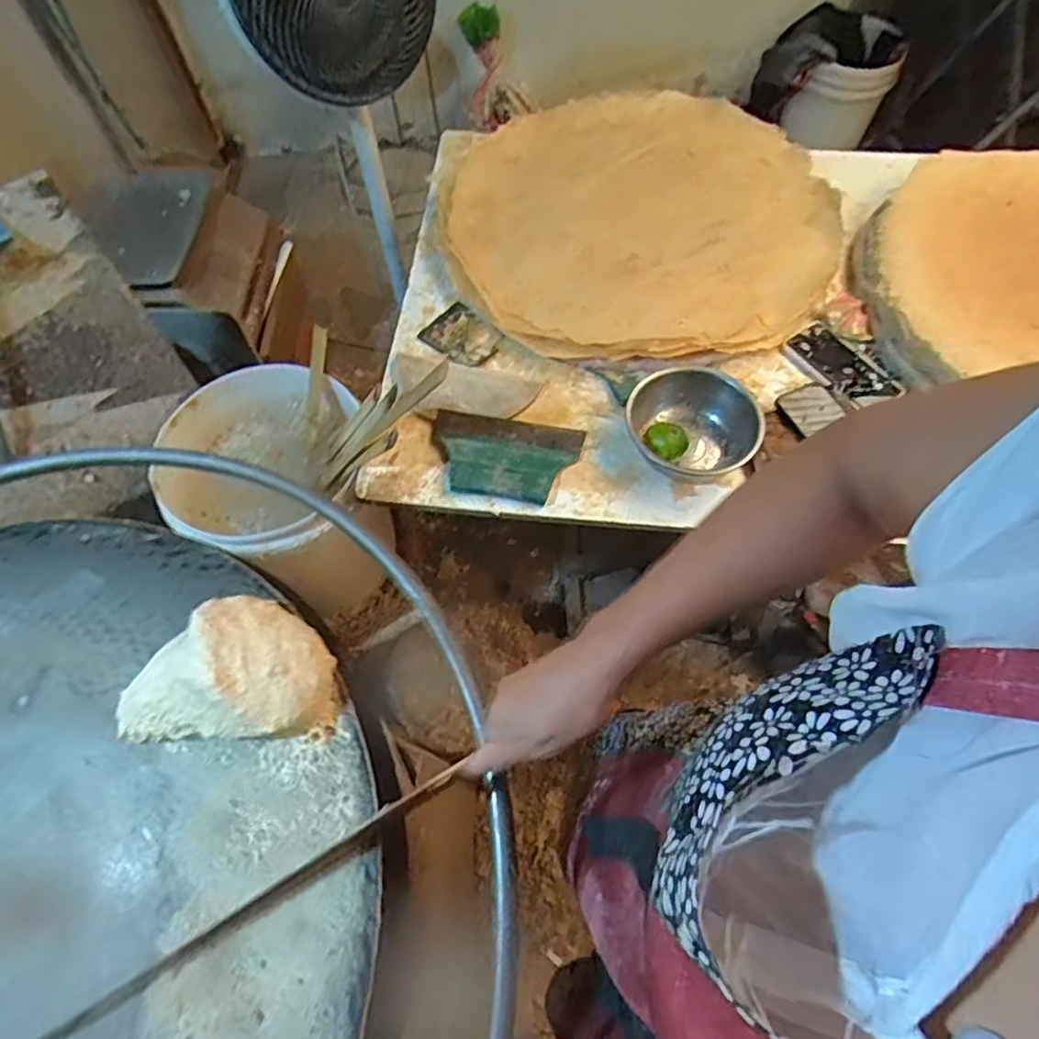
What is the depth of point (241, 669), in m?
0.462
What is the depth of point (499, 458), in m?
0.808
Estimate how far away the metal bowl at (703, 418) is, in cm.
80.8
